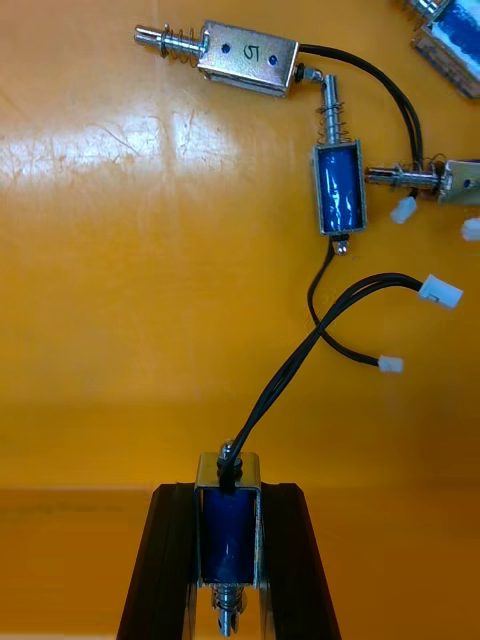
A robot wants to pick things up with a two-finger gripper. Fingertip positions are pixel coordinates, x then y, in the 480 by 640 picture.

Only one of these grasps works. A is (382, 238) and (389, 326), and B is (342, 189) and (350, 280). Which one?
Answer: A

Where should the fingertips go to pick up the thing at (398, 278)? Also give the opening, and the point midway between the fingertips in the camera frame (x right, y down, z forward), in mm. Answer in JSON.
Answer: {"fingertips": [[355, 247], [362, 316]], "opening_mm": 27, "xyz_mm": [48, -10, 147]}

